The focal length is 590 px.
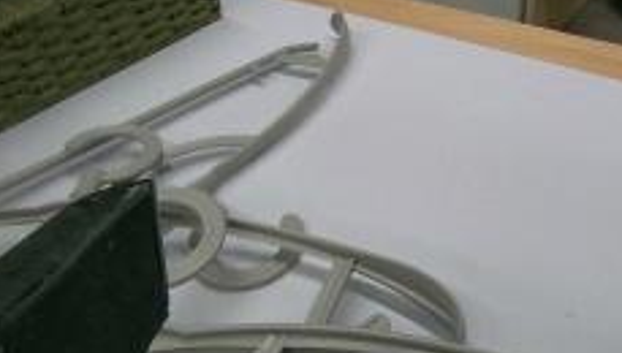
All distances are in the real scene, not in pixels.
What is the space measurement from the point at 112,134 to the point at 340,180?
0.166 m

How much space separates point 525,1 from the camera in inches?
57.75

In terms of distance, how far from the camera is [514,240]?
305 mm

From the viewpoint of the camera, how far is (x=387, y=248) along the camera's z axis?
315mm

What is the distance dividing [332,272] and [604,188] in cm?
16.6

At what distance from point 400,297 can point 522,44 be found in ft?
0.987

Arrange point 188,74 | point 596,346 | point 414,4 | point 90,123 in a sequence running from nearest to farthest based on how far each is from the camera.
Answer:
point 596,346, point 90,123, point 188,74, point 414,4

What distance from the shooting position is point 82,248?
7.2 centimetres

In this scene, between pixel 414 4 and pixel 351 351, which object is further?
pixel 414 4

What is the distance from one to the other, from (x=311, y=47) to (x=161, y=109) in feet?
0.431

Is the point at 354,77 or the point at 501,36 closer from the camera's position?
the point at 354,77

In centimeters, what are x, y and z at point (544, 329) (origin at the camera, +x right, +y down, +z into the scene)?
(10.7, 7.0, 26.0)

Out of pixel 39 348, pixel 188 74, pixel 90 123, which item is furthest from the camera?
pixel 188 74

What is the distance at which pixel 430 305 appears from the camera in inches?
10.79

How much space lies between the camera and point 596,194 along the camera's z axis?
0.322 meters

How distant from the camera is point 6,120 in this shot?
0.463 m

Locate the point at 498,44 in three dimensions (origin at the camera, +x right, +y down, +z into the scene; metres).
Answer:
(0.163, -0.115, 0.497)

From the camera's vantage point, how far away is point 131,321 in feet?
0.267

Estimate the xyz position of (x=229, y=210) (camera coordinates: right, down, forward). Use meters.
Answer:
(-0.047, 0.020, 0.356)

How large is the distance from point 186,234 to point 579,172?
9.17 inches

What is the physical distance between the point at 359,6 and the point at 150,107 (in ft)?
0.788

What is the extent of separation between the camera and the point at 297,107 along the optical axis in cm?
42.0

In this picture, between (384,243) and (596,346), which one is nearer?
(596,346)
